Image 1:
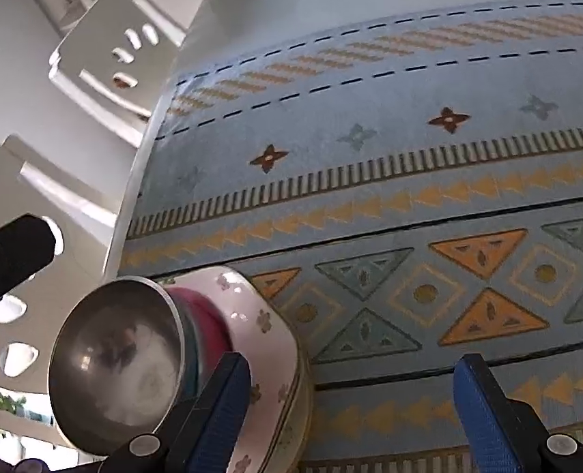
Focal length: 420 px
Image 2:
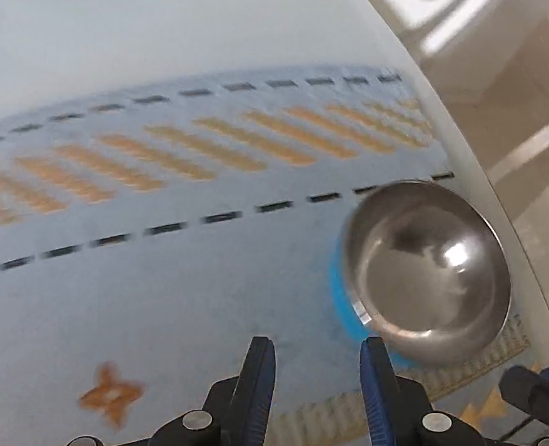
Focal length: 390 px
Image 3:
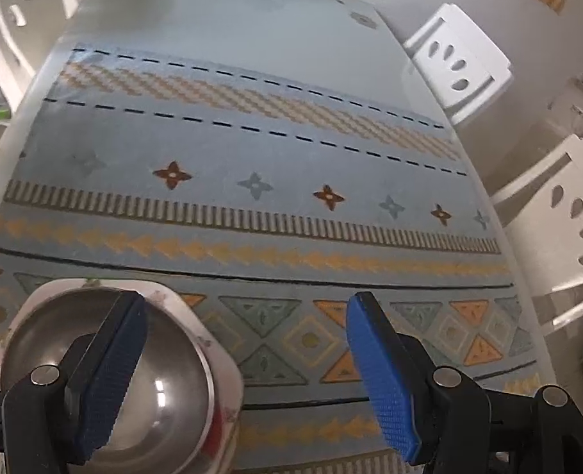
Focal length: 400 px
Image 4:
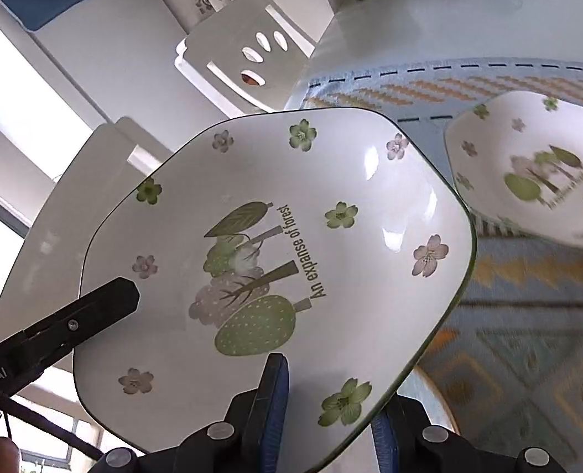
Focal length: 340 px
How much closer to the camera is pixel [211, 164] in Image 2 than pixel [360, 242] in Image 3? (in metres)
0.195 metres.
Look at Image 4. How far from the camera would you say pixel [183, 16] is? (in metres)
0.980 metres.
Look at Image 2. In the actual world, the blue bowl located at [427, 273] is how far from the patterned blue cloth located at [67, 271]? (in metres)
0.243 metres.
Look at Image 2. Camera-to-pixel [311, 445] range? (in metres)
0.210 metres.
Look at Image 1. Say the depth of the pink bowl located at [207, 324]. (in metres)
0.254 metres.
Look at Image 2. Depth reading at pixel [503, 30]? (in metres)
1.121 metres.
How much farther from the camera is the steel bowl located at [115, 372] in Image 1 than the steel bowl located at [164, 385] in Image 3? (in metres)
0.050 metres.
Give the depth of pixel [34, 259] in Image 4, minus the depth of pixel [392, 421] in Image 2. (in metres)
0.223 metres.
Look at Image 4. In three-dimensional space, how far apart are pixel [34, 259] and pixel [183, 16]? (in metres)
1.056 metres.
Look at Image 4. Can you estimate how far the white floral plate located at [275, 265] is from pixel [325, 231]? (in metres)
0.028 metres.
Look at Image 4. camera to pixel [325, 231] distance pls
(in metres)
0.158 metres.
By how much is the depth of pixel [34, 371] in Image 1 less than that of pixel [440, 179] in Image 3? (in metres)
0.200 metres.
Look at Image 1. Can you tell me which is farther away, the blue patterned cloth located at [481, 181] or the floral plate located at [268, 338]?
The blue patterned cloth.
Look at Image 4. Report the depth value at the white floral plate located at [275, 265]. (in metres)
0.159 metres.
